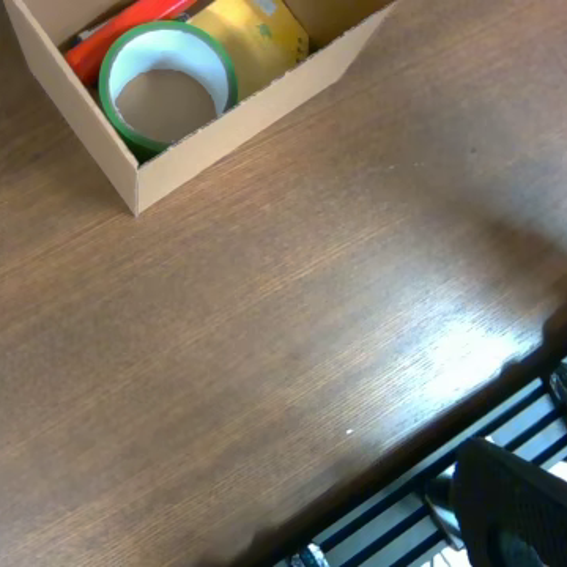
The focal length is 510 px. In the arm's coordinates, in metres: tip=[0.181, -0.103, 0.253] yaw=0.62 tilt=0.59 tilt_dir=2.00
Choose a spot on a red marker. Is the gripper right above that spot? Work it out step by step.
Red marker: pixel (100, 44)
Spot straight below the gripper: (160, 378)
Gap right in the picture ≈ -0.048 m
Gap up in the picture ≈ 0.222 m
Picture right, in the arm's axes = (cos(yaw), sin(yaw)) = (cos(0.62), sin(0.62)) = (0.814, 0.581)
Picture up, in the arm's axes = (-sin(yaw), cos(yaw)) = (-0.581, 0.814)
Move = gap right * picture right + gap up * picture up = -0.048 * (0.814, 0.581) + 0.222 * (-0.581, 0.814) = (-0.168, 0.153) m
New position = tip + move = (0.181, -0.103) + (-0.168, 0.153) = (0.013, 0.050) m
Length of the move = sqrt((-0.168)^2 + 0.153^2) = 0.227 m
Lined up (within 0.02 m)? 0.227 >= 0.02, so no
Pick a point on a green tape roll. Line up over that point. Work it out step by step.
Green tape roll: pixel (172, 46)
Spot straight below the gripper: (160, 378)
Gap right in the picture ≈ 0.002 m
Gap up in the picture ≈ 0.226 m
Picture right, in the arm's axes = (cos(yaw), sin(yaw)) = (cos(0.62), sin(0.62)) = (0.814, 0.581)
Picture up, in the arm's axes = (-sin(yaw), cos(yaw)) = (-0.581, 0.814)
Move = gap right * picture right + gap up * picture up = 0.002 * (0.814, 0.581) + 0.226 * (-0.581, 0.814) = (-0.130, 0.185) m
New position = tip + move = (0.181, -0.103) + (-0.130, 0.185) = (0.051, 0.082) m
Length of the move = sqrt((-0.130)^2 + 0.185^2) = 0.226 m
Lined up to begin with (within 0.02 m)? 0.226 >= 0.02, so no
